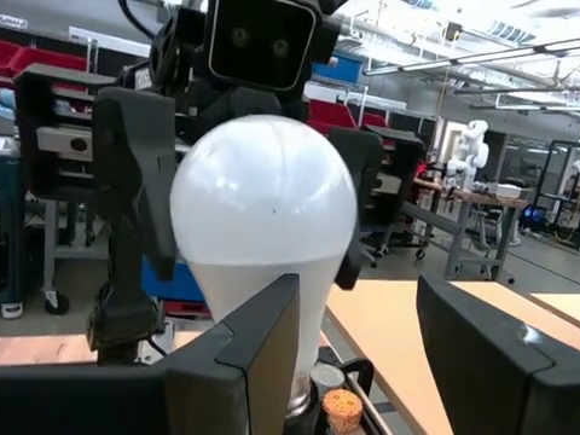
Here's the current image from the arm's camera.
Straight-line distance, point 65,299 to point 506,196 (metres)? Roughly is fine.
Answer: 3.4 m
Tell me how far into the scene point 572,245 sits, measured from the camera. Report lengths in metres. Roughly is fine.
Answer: 5.8 m
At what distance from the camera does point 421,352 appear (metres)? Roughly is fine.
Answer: 0.8 m
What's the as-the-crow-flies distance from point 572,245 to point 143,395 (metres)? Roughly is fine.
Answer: 7.3 m
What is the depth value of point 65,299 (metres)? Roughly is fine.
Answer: 2.3 m
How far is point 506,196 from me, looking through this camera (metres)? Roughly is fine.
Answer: 3.3 m
